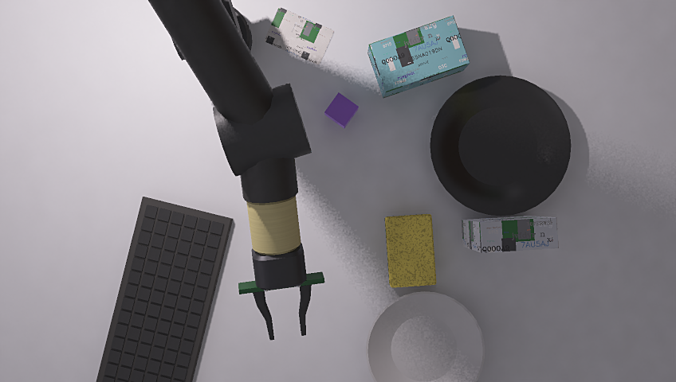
Input: does the sponge at (410, 251) exceed 200 centimetres in distance from the camera
Answer yes or no.
Output: no
Input: does pixel (487, 144) exceed 300 centimetres in distance from the camera
Answer yes or no.
Output: no
Input: does the cube at (341, 110) exceed 200 centimetres in distance from the camera
Answer yes or no.
Output: no
Input: does the plate at (500, 145) exceed 50 centimetres in distance from the camera
Answer yes or no.
Output: yes
